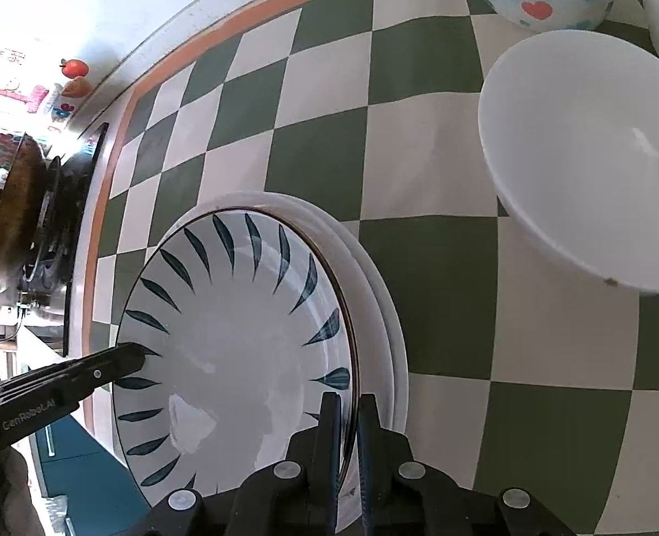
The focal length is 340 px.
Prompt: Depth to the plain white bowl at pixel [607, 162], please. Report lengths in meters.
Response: about 0.107 meters

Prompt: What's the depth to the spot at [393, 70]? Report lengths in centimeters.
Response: about 19.3 centimeters

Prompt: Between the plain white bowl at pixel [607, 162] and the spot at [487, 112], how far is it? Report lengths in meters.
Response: about 0.064 meters

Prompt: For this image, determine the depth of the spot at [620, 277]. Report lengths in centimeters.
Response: about 7.5 centimeters

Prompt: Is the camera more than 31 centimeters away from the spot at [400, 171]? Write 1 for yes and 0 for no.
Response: 0

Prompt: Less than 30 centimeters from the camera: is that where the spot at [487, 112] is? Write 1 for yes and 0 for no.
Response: 1

